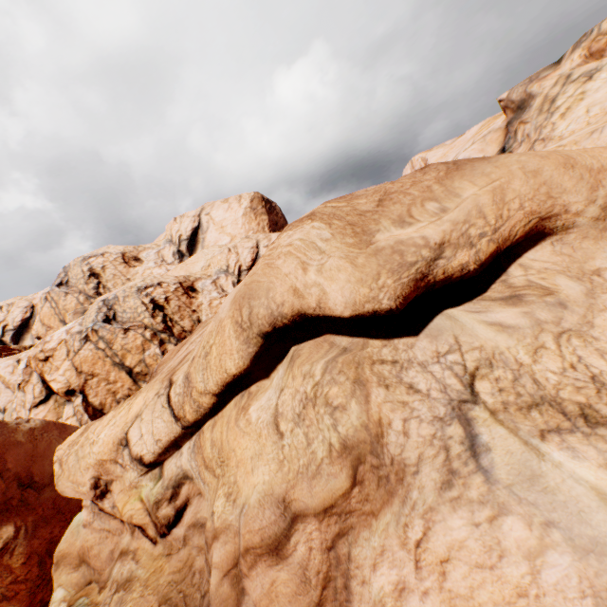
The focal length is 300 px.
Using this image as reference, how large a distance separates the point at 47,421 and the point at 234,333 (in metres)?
18.4

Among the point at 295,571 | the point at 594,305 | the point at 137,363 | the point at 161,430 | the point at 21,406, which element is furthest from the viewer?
the point at 21,406

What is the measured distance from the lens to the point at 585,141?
44.9ft

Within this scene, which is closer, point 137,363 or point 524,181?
point 524,181

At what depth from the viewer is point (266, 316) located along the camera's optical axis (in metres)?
7.77

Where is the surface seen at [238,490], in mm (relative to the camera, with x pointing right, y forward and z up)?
(-1672, 7812, -4822)

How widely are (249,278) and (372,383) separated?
14.2 feet

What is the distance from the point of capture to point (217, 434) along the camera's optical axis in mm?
8508

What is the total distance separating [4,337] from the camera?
7788 centimetres

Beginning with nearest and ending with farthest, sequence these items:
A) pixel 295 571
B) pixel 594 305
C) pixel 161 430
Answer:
pixel 594 305
pixel 295 571
pixel 161 430

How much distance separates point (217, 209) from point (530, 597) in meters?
82.7

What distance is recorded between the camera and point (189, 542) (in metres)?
9.34

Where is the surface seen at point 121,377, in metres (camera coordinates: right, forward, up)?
(-21.54, 36.00, -8.83)

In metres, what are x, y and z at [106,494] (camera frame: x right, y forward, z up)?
(-6.93, 10.68, -6.72)

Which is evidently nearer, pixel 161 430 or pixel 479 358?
pixel 479 358

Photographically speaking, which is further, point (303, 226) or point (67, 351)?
point (67, 351)

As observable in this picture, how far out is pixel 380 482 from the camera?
593 cm

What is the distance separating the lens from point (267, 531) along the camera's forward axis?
22.8ft

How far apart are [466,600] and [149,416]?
9309 millimetres

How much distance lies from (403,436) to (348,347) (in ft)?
7.95

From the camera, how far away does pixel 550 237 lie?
6.85 meters

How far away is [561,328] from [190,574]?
38.8ft

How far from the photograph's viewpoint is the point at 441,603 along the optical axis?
177 inches
